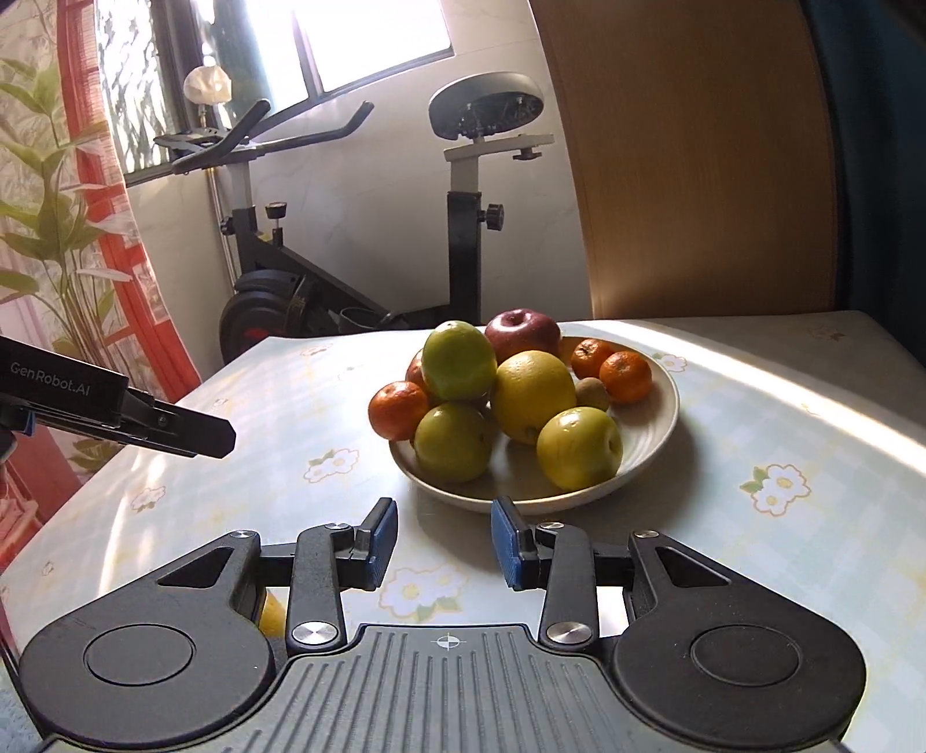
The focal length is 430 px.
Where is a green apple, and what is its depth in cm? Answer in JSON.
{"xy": [580, 448], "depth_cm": 21.4}
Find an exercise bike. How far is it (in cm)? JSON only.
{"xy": [284, 296], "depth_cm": 102.0}
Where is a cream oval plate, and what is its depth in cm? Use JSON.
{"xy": [513, 474], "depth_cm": 26.1}
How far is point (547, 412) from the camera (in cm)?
24.7
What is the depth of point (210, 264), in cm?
129.2
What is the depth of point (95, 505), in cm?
34.8
